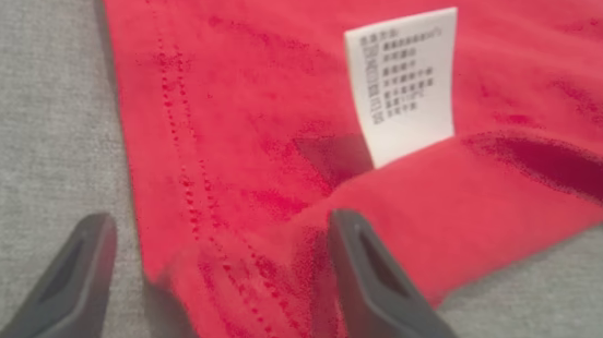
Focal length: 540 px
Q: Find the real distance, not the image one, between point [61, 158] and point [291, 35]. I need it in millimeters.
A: Close to 71 millimeters.
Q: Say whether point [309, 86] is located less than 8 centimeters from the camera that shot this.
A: No
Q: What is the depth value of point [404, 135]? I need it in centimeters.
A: Close to 13.7 centimeters.
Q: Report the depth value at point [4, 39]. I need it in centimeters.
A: It's about 13.5 centimeters away.
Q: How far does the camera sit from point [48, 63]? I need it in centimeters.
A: Point [48, 63] sits about 13.6 centimeters away.
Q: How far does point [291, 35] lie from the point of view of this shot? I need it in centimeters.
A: About 15.3 centimeters from the camera.
